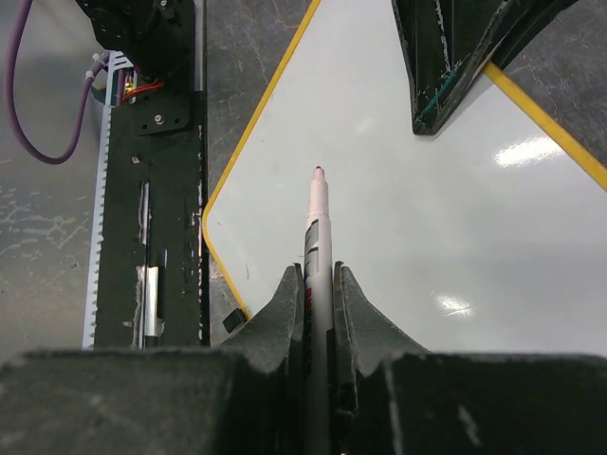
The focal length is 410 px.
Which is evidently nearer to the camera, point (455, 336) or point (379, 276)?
point (455, 336)

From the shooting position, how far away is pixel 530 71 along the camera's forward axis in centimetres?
40.9

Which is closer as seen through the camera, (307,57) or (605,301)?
(605,301)

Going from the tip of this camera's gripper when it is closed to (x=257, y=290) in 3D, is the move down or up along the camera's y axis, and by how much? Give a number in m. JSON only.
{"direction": "down", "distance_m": 0.036}

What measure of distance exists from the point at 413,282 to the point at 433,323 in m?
0.026

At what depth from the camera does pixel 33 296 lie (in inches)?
17.79

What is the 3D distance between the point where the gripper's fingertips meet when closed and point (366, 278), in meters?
0.117

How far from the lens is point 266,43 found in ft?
1.623

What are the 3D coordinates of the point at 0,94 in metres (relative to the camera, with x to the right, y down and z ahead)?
(-0.396, -0.175, 0.558)

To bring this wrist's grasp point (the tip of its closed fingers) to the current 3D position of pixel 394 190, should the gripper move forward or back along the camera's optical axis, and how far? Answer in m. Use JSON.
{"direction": "forward", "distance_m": 0.090}

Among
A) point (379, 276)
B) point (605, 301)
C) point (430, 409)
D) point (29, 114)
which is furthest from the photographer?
point (29, 114)

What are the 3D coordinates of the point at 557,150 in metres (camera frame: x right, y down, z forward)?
(0.113, -0.034, 0.175)

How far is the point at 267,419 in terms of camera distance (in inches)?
1.89

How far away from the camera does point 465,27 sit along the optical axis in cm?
18.7

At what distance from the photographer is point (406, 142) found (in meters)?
0.230

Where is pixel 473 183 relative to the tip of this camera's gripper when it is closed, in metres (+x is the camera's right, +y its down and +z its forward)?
(0.080, -0.040, 0.054)

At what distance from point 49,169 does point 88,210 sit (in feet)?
0.279

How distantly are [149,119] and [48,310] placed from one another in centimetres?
23.3

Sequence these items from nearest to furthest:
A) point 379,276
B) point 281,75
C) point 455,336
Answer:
point 455,336 < point 379,276 < point 281,75

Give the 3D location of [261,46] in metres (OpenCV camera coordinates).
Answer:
(-0.050, -0.217, 0.495)

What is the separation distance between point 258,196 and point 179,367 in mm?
303

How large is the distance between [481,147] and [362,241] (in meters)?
0.093

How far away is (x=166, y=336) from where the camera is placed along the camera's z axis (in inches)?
16.05

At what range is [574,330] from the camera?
17.6 centimetres

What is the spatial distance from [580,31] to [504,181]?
34.4 cm

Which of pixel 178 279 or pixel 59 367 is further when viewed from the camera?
pixel 178 279

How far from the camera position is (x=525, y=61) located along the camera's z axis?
1.358ft
